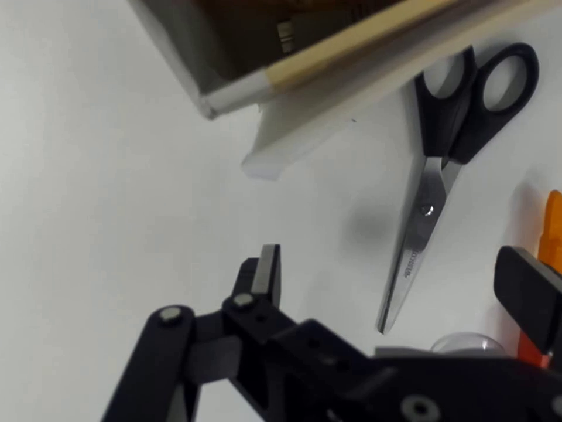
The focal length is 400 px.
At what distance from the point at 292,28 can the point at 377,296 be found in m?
0.131

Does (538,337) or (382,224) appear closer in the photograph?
(538,337)

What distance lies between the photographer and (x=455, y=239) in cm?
18.9

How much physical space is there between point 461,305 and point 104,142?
0.190 meters

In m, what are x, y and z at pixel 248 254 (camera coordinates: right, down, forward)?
(-0.016, 0.021, 0.198)

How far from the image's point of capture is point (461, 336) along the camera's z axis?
20.4 centimetres

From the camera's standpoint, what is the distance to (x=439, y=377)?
79mm

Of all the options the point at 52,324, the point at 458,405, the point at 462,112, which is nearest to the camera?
the point at 458,405

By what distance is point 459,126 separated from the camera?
0.559 feet

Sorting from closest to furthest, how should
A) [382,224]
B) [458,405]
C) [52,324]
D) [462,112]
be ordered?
[458,405] → [462,112] → [382,224] → [52,324]

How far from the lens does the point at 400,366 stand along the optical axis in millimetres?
82

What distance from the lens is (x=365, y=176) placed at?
0.600ft

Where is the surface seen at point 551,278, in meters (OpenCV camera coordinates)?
(0.086, 0.021, 0.122)

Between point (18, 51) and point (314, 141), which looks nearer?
point (314, 141)

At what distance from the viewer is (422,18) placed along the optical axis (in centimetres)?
7.9

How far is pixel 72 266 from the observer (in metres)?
0.206

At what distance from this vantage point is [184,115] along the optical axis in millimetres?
180

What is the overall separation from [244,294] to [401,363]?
0.050 metres

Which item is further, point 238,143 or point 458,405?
point 238,143

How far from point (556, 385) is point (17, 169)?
21.7 centimetres

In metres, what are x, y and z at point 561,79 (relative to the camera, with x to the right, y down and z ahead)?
(0.121, -0.057, 0.165)

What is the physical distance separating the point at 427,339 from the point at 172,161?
6.15 inches

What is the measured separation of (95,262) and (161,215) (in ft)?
0.141
